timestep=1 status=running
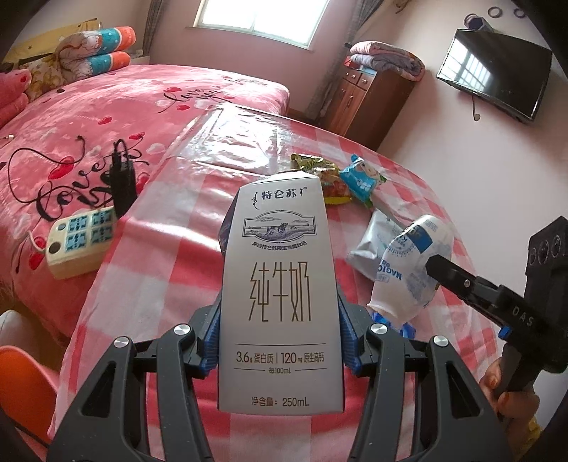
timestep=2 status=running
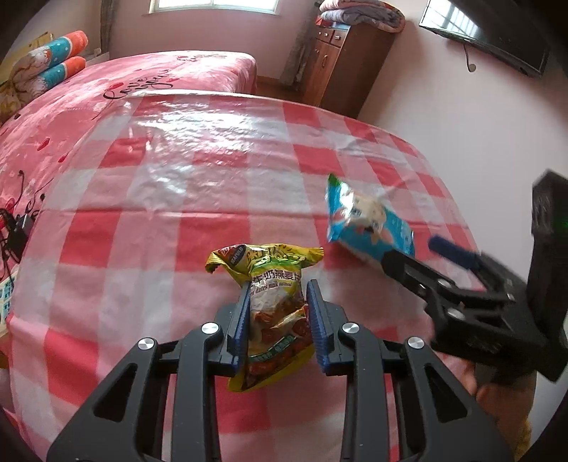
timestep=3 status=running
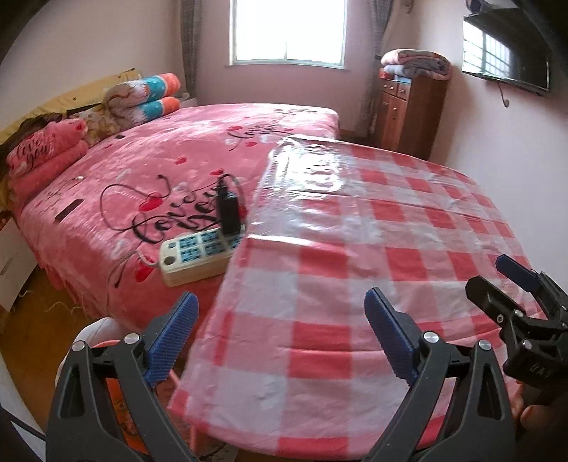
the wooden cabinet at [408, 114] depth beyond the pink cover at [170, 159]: 51 cm
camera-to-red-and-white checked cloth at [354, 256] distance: 25 cm
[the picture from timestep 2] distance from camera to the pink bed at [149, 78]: 56 cm
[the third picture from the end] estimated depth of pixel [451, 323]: 21 cm
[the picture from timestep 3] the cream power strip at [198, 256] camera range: 33 cm
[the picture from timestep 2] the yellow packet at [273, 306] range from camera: 10 cm
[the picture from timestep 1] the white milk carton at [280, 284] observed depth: 10 cm
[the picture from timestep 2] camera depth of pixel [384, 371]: 6 cm
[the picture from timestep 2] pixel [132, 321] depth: 11 cm
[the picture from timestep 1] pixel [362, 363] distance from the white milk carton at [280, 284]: 5 cm
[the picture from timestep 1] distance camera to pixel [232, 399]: 7 cm
